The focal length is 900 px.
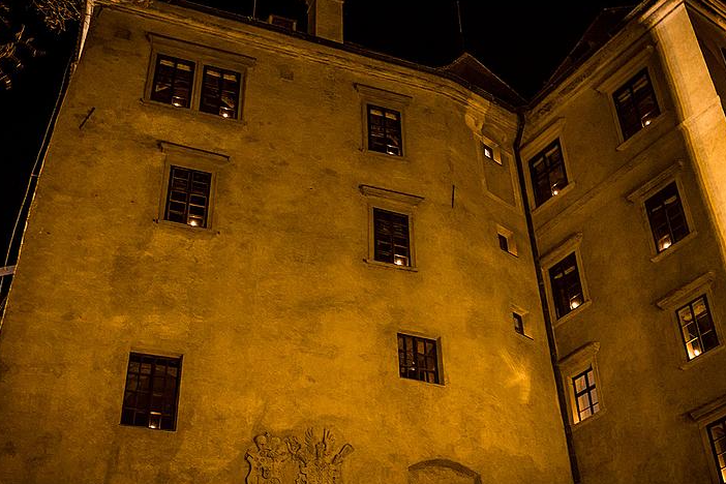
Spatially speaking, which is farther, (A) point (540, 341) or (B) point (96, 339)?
(A) point (540, 341)

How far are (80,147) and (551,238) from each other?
13.6m

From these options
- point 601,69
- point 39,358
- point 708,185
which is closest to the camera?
point 39,358

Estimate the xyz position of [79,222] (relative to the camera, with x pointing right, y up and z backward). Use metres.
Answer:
(-6.72, 0.45, -21.77)

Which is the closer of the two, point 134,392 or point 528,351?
point 134,392

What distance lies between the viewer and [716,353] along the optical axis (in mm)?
21135

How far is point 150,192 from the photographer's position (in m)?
22.9

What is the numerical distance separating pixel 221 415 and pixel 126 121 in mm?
8551

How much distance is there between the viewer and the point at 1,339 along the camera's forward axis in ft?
63.4

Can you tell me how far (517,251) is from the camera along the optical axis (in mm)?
27129

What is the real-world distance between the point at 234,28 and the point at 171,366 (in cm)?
1112

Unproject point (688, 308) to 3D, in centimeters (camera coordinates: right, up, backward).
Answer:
(815, -167, -2230)

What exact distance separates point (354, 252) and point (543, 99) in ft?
30.8

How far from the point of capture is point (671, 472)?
21.2 m

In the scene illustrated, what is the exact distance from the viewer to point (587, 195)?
2629 centimetres

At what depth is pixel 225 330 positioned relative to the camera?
21363 mm

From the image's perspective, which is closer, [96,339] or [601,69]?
[96,339]

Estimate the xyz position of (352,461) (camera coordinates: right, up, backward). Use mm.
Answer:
(-245, -5004, -20559)

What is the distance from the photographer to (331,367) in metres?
21.8

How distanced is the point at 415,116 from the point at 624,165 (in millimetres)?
6555

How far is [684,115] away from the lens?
24.3 m

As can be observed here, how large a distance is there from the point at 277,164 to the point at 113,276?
5785mm

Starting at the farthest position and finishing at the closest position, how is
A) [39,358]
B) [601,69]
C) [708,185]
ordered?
1. [601,69]
2. [708,185]
3. [39,358]
